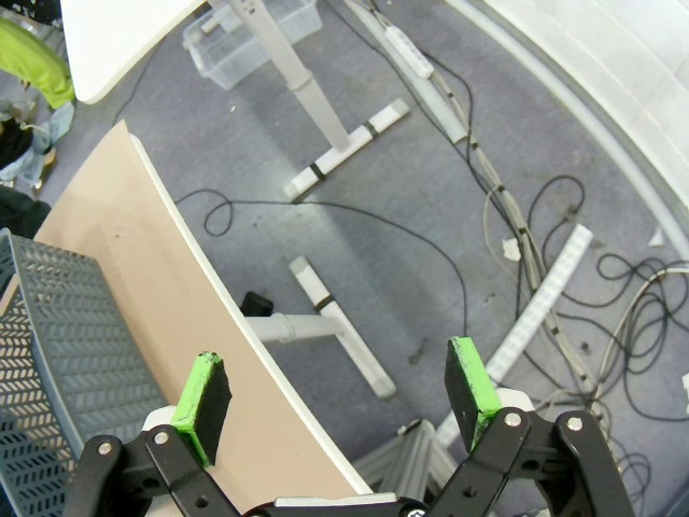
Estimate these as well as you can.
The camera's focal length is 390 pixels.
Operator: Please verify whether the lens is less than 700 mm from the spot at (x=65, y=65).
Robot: No.
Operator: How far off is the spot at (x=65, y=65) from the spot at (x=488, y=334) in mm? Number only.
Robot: 2532
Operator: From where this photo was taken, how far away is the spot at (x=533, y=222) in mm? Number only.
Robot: 1089
